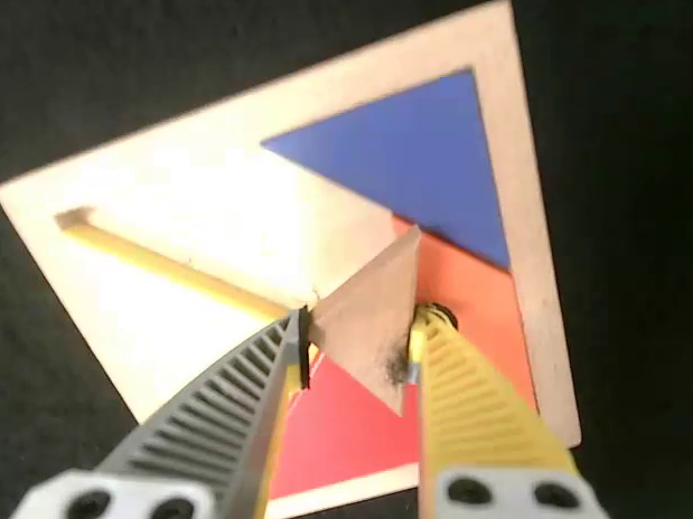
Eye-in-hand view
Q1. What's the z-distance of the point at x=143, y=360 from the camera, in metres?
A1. 0.133 m.

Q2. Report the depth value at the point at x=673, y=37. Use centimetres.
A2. 10.4 cm.

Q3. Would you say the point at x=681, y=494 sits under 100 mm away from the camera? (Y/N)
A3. N.

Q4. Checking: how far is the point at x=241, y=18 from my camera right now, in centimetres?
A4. 10.3 cm.

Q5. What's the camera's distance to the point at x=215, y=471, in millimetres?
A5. 81 mm.

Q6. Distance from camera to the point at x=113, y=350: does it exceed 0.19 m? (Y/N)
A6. N.

